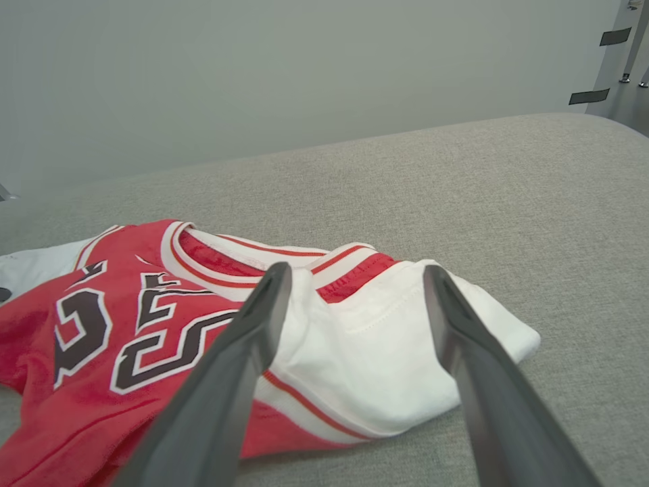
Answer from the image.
which is deeper pixel (x=160, y=382) or pixel (x=342, y=287) -> pixel (x=342, y=287)
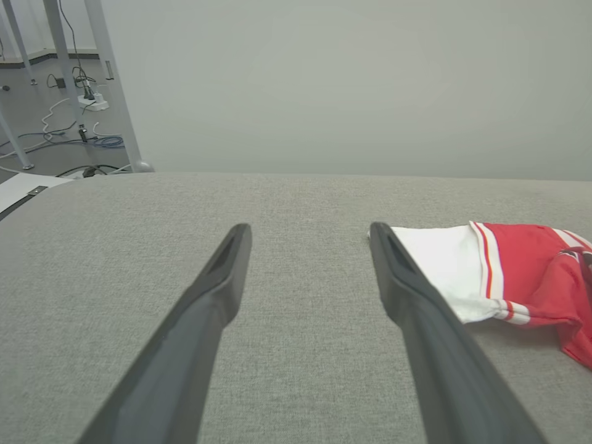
which is deeper pixel (x=443, y=23) or pixel (x=547, y=385) -> pixel (x=443, y=23)
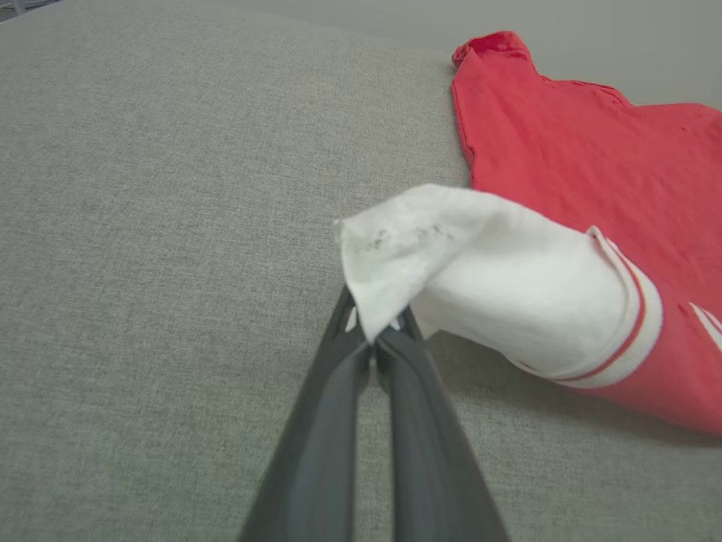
which is deeper pixel (x=703, y=299) or pixel (x=216, y=483) -> pixel (x=703, y=299)
